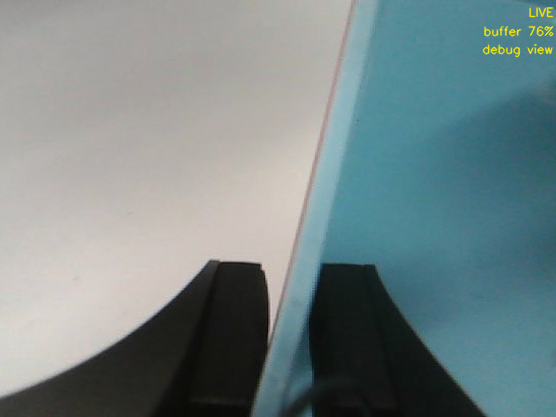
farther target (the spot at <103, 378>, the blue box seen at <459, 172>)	The blue box seen at <459, 172>
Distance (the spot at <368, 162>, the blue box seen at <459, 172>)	1.3 inches
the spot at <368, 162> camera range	7.0 inches
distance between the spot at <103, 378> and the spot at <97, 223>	12.0 inches
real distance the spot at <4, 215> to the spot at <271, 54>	9.2 inches
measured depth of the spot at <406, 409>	2.7 inches
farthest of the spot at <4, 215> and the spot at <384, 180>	The spot at <4, 215>
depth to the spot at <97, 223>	13.9 inches
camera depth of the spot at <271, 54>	16.2 inches
